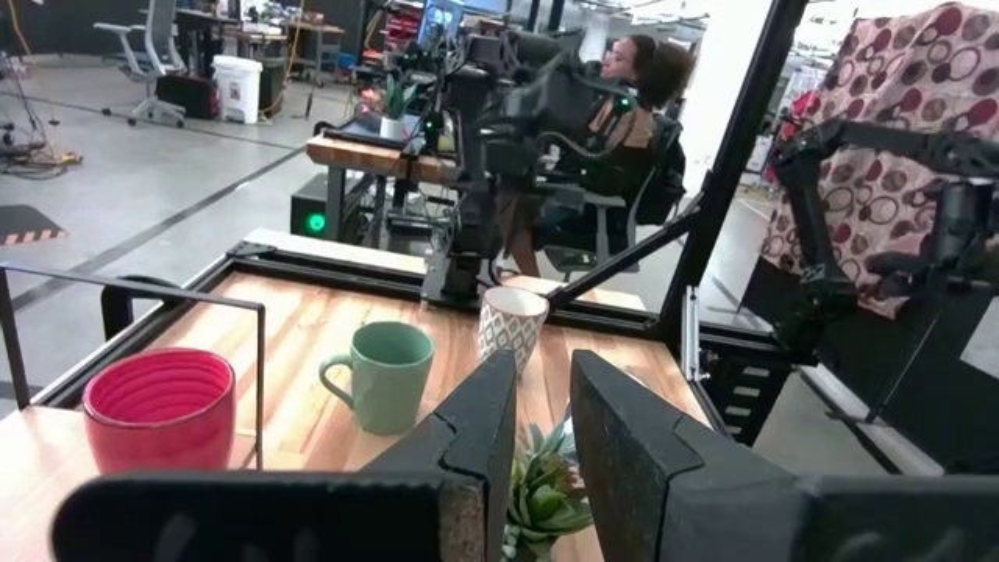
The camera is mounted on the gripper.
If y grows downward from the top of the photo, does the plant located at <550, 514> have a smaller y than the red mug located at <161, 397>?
no

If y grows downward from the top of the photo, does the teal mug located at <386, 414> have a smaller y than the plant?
yes

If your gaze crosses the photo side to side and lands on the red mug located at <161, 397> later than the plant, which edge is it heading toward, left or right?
left

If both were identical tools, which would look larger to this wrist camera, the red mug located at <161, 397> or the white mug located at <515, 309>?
the red mug

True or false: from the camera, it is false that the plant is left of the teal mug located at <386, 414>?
true

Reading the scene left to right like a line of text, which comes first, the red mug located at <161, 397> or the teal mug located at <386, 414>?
the red mug

